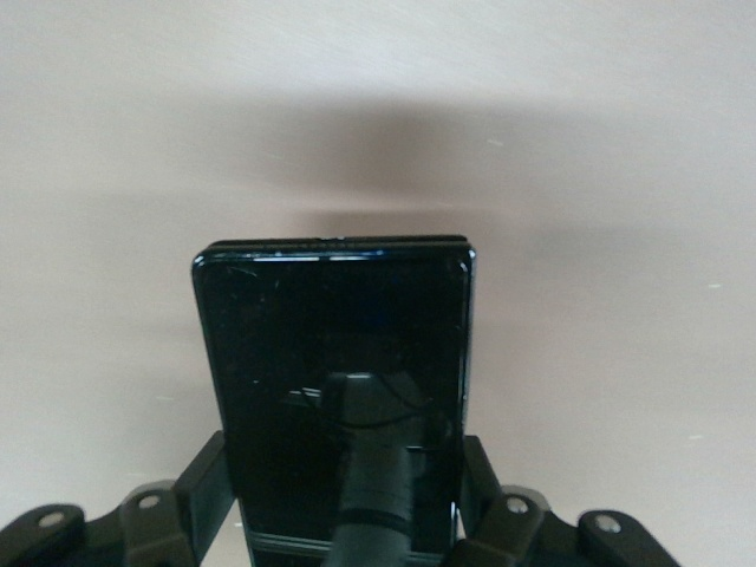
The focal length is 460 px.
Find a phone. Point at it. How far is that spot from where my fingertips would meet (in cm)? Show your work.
Where the fingertips would meet: pixel (350, 451), depth ≈ 16.4 cm
Phone: pixel (337, 337), depth ≈ 11.7 cm
Forward = object depth - fingertip depth = 11.7 - 16.4 = -4.7 cm
Right of the fingertips ≈ 0.0 cm
Down from the fingertips ≈ -4.7 cm
Straight-line distance = √(forward² + right² + down²) = √((-4.7)² + 0.0² + (-4.7)²) = 6.6 cm
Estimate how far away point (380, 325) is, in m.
0.12
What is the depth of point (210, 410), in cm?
23.9
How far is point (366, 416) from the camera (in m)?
0.12
